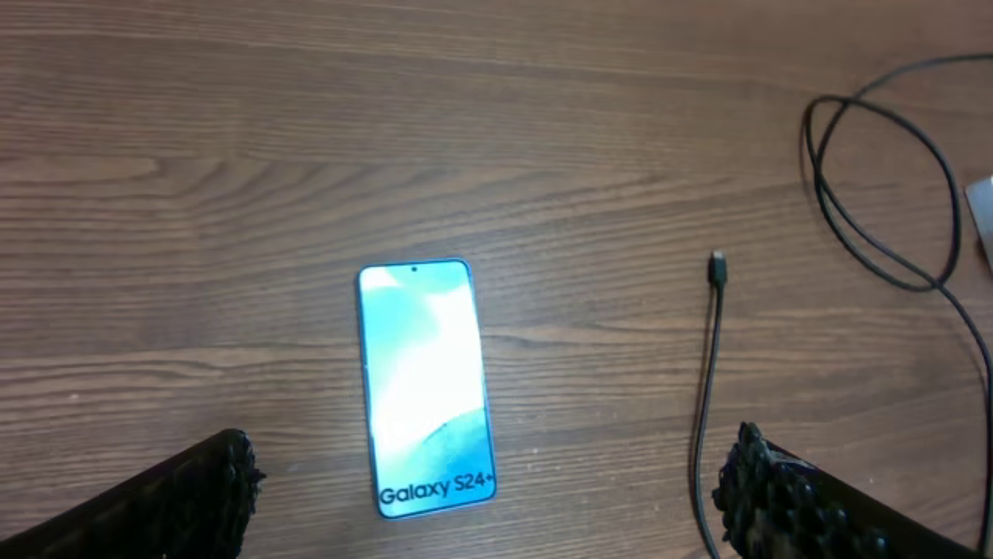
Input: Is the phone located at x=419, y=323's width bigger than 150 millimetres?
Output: No.
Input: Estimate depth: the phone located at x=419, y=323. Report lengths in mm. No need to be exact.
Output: About 332 millimetres.
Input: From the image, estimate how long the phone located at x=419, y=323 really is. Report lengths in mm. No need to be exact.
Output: About 157 millimetres.
